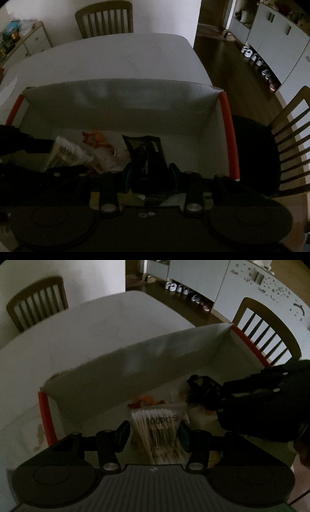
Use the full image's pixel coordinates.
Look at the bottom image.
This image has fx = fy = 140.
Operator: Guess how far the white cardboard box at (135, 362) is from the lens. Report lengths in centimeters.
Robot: Around 16.5 centimeters.
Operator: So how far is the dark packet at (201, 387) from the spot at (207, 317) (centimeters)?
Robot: Around 188.7 centimeters.
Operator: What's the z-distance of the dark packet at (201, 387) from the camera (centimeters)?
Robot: Around 19.8 centimeters.
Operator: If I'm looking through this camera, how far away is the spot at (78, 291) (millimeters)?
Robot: Around 798 millimeters.
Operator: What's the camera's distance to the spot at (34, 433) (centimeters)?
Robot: Around 18.5 centimeters.
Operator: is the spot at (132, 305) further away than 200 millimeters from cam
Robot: Yes.
